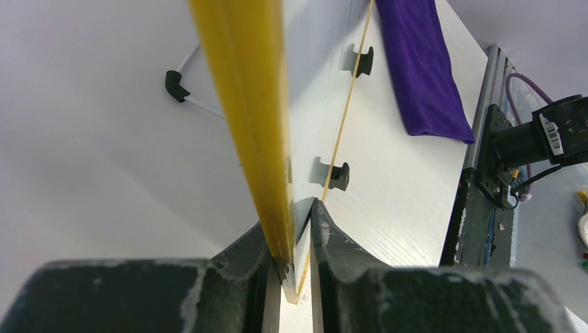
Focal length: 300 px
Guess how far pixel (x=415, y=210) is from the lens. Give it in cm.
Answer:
Around 34.6 centimeters
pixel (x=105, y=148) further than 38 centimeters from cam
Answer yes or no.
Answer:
No
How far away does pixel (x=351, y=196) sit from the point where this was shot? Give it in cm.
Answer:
Around 29.7 centimeters
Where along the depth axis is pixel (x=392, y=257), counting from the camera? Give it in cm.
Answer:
Around 30.6 centimeters
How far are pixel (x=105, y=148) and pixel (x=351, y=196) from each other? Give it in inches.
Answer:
Around 8.3 inches
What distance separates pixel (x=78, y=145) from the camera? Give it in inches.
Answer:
Around 7.3 inches
